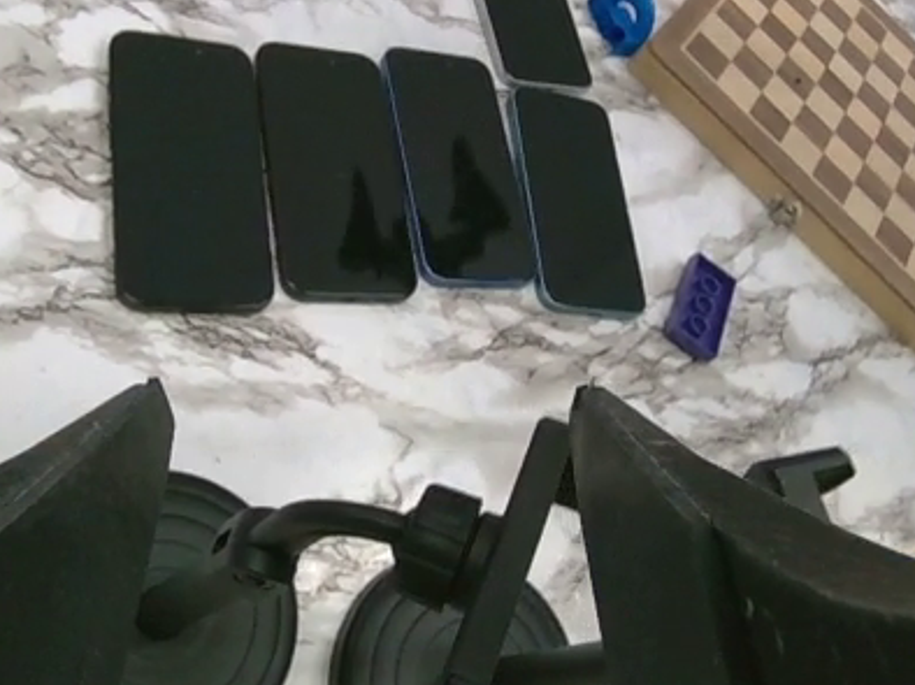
Please report the left/right offset of the dark phone at (472, 235) from the gripper.
=> right: 0.041 m
how far ahead along the gripper direction is the dark phone at (472, 235)
=> 0.254 m
How far are the tips of the gripper jaws from the black round-based phone stand at (393, 644)?
=> 0.252 m
